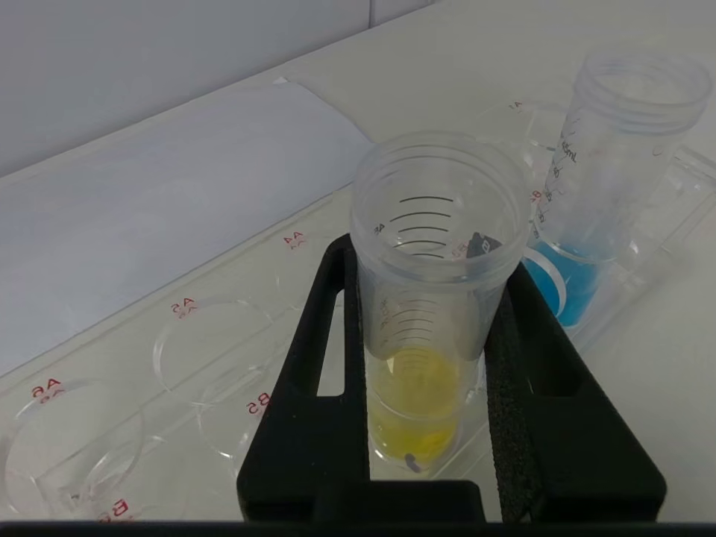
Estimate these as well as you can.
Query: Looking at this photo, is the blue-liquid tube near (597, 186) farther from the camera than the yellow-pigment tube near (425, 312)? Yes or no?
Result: Yes.
